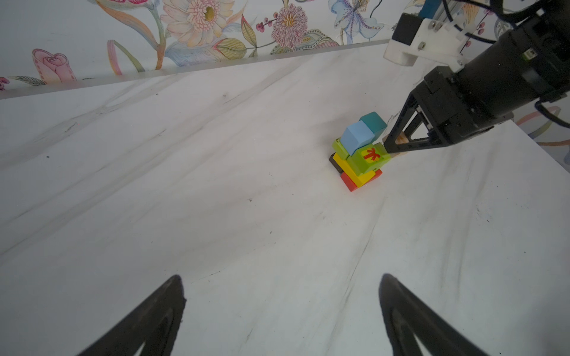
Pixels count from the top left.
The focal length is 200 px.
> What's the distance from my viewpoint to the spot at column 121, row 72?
approx. 39.3 centimetres
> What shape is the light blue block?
It looks like a cube.
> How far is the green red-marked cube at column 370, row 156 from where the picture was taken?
approx. 27.3 centimetres
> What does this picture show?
A black robotic gripper reaches toward a small pile of colorful blocks on a white marble-look surface, with a floral pattern behind it.
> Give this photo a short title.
Robot gripper beside colorful blocks
